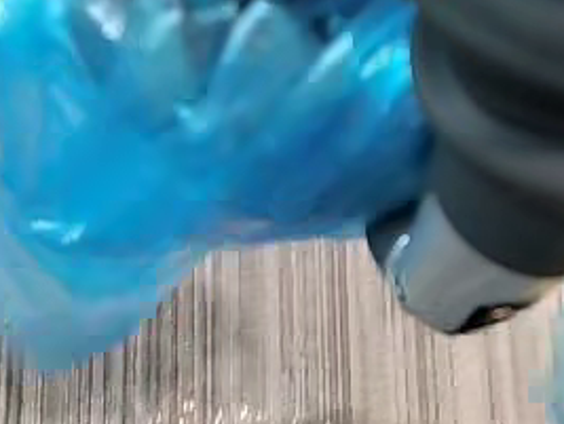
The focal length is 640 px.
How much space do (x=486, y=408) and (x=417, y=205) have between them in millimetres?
720

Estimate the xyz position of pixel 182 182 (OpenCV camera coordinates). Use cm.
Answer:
(-1.4, -0.4, 9.3)

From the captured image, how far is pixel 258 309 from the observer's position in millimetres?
610

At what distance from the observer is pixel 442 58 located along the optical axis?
0.212 feet

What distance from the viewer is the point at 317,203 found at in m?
0.100

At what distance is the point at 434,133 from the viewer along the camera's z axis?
76 millimetres

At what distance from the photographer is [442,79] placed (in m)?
0.065

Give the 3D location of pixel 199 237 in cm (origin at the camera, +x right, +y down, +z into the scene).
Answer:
(-1.3, 0.4, 10.8)

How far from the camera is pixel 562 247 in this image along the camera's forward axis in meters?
0.075

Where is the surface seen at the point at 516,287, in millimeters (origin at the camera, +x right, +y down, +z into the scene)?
(34, 11, 89)

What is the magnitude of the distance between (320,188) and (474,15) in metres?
0.045

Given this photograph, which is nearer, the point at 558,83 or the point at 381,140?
the point at 558,83

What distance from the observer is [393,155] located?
9.3cm

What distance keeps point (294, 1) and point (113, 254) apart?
5.1cm

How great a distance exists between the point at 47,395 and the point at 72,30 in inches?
19.29

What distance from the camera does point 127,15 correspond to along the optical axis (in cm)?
8.3

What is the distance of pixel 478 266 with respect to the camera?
0.087 m

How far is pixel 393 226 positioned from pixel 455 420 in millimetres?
674
